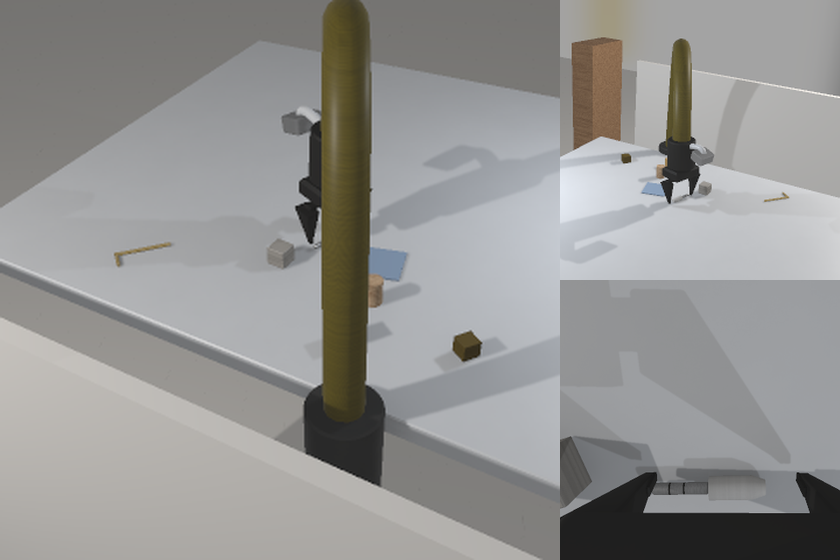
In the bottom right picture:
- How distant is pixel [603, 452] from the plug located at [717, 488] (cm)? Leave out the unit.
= 6.5
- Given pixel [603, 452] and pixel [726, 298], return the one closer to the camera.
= pixel [726, 298]
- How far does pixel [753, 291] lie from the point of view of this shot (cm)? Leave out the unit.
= 13.3
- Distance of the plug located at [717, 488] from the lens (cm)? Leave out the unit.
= 14.7
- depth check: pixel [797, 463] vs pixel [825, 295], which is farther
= pixel [797, 463]
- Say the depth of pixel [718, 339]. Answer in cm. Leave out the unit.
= 14.0
